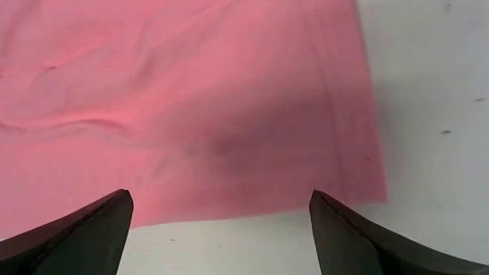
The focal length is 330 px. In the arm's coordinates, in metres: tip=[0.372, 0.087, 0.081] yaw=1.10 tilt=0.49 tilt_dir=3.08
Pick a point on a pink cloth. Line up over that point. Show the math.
Pink cloth: at (195, 81)
Going straight down, the gripper lands at: (246, 143)
Error right in the image ≈ -0.032 m
Error up in the image ≈ 0.037 m
Image right, in the arm's axes = (cos(yaw), sin(yaw)) = (cos(1.10), sin(1.10)) = (0.454, 0.891)
Image up, in the arm's axes = (-sin(yaw), cos(yaw)) = (-0.891, 0.454)
Move = error right × image right + error up × image up = -0.032 × (0.454, 0.891) + 0.037 × (-0.891, 0.454) = (-0.047, -0.012) m
Goal = tip + move = (0.372, 0.087) + (-0.047, -0.012) = (0.325, 0.075) m
Length of the move = √((-0.047)² + (-0.012)²) = 0.049 m
Lined up already (within 0.02 m)? 0.049 ≥ 0.02, so no
